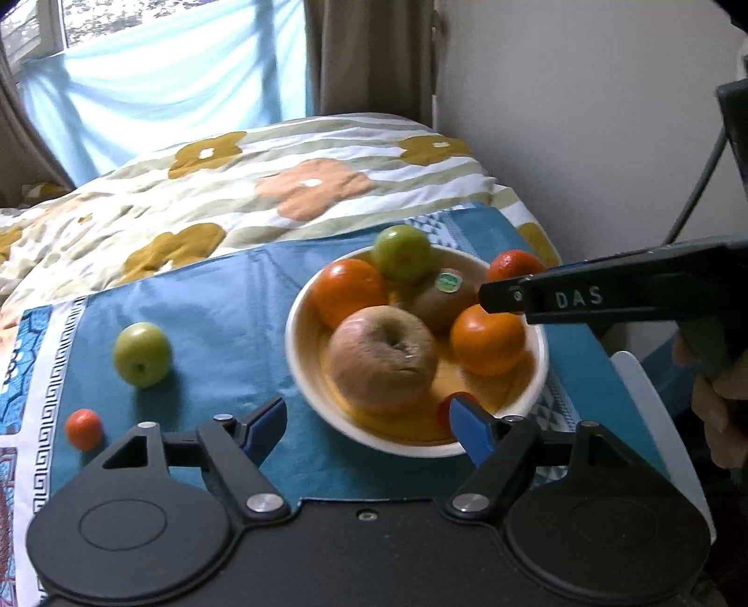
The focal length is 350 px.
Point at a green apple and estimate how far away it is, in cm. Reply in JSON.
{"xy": [401, 252], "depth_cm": 27.6}
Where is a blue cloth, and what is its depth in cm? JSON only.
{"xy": [224, 318], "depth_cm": 30.5}
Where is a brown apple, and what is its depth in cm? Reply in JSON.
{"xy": [381, 357], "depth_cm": 20.0}
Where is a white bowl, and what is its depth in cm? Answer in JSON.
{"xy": [299, 368], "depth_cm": 23.3}
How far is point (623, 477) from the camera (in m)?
0.059
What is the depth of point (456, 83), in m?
1.053
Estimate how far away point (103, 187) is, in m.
0.861
